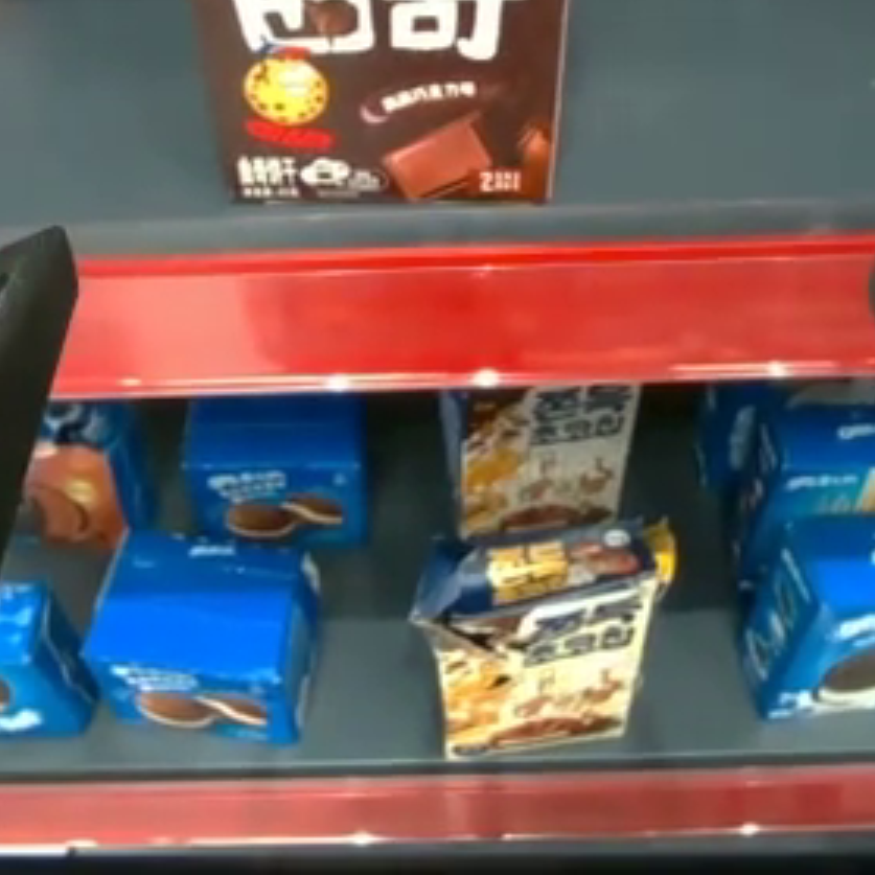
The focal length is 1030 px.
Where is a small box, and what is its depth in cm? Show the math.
Position in the image: (199, 644)
Endpoints: (191, 729), (214, 542)
Size in pixels = √((214 - 191)² + (729 - 542)²) = 188 px
Real size ≈ 9.7 cm
Depth = focal length × real size / size in pixels = 1030 × 9.7 / 188 = 53.1 cm
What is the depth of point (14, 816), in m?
0.544
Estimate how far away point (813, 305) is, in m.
0.229
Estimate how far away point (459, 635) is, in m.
0.458
